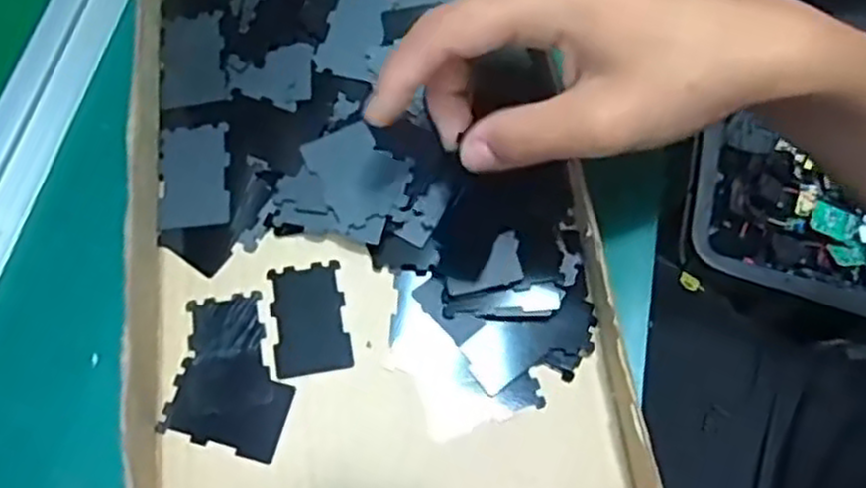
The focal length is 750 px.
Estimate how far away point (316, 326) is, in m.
0.340
